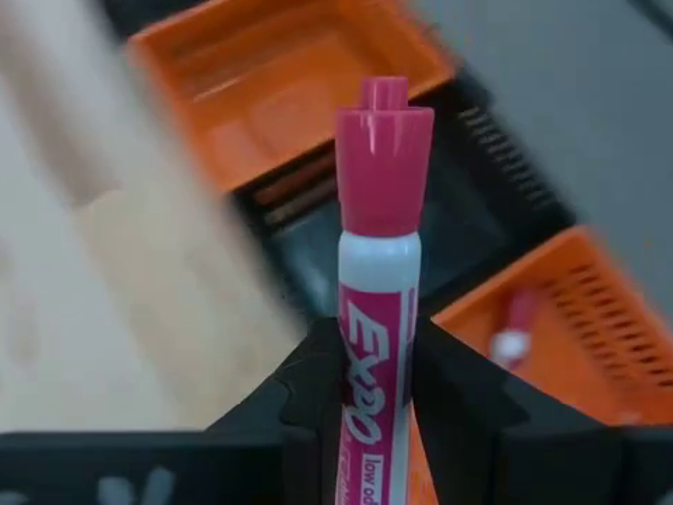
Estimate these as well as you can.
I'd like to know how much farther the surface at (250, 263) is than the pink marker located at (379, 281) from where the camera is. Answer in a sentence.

The front-to-back separation from the pink marker located at (379, 281) back to the surface at (250, 263) is 193 millimeters.

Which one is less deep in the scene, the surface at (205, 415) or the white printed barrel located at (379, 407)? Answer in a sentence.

Of the surface at (205, 415) and the white printed barrel located at (379, 407), the shallower in depth is the white printed barrel located at (379, 407).

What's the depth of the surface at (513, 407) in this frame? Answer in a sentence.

The surface at (513, 407) sits 63 millimeters from the camera.

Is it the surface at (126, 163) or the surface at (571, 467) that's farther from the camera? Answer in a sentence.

Between the surface at (126, 163) and the surface at (571, 467), the more distant from the lens is the surface at (126, 163).

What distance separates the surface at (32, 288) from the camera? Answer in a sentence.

The camera is separated from the surface at (32, 288) by 267 millimeters.

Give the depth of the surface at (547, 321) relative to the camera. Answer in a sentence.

Relative to the camera, the surface at (547, 321) sits at a depth of 275 millimeters.

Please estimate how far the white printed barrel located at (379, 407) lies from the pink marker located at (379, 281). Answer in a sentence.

Measured point to point, the white printed barrel located at (379, 407) and the pink marker located at (379, 281) are 28 millimeters apart.

